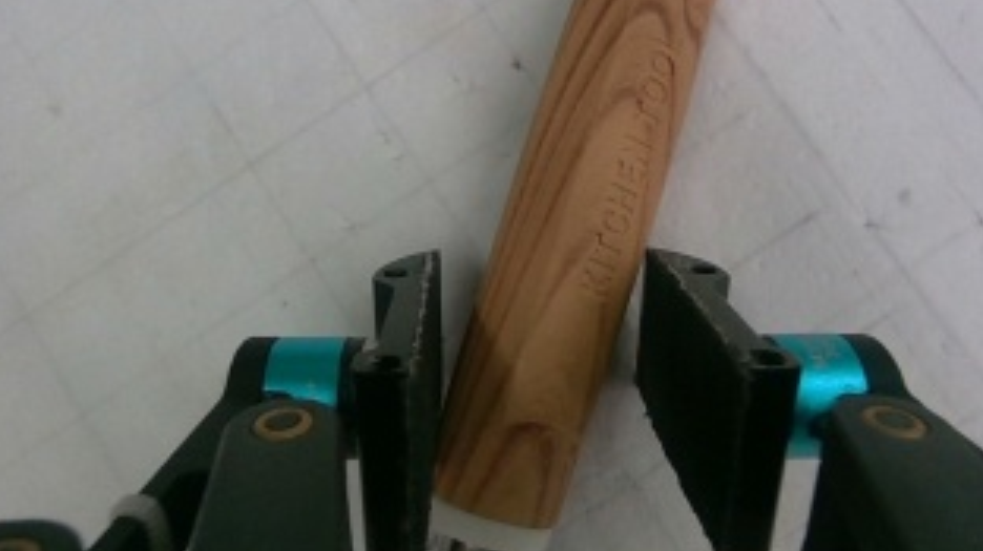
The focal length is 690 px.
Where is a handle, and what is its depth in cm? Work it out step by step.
Pixel: (593, 190)
Edge pixels: (507, 196), (646, 238)
Apparent span = √((646 - 507)² + (238 - 196)²) = 145 px
Real span ≈ 1.9 cm
Distance from the camera = focal length × real span / apparent span = 690 × 1.9 / 145 = 9.0 cm
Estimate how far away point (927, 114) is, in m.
0.104
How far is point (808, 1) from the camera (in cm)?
10.7
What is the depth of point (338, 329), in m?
0.109
